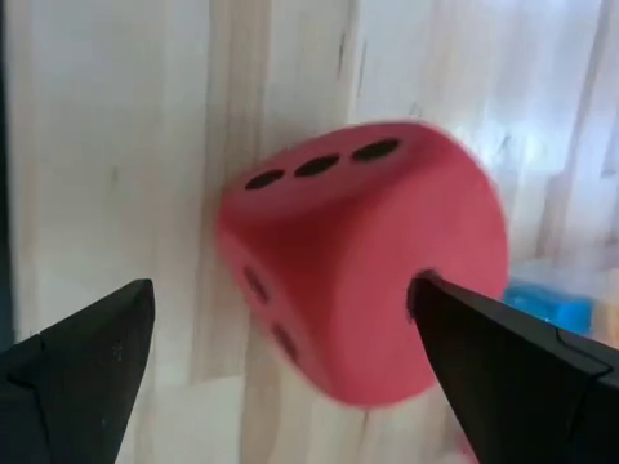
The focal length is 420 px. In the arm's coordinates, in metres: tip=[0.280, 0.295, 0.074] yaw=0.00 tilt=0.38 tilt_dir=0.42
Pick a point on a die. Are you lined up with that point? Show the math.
Die: pixel (361, 258)
Going straight down, the gripper lands at: (266, 277)
Gap right in the picture ~ 0.022 m
Gap up in the picture ~ 0.009 m
Picture right, in the arm's axes = (cos(yaw), sin(yaw)) = (cos(0.00), sin(0.00)) = (1.000, 0.000)
Picture up, in the arm's axes = (-sin(yaw), cos(yaw)) = (0.000, 1.000)
Move = gap right * picture right + gap up * picture up = 0.022 * (1.000, 0.000) + 0.009 * (0.000, 1.000) = (0.022, 0.009) m
Target = tip + move = (0.280, 0.295) + (0.022, 0.009) = (0.302, 0.304) m
Length of the move = sqrt(0.022**2 + 0.009**2) = 0.024 m
Lined up (within 0.02 m)? 0.024 >= 0.02, so no
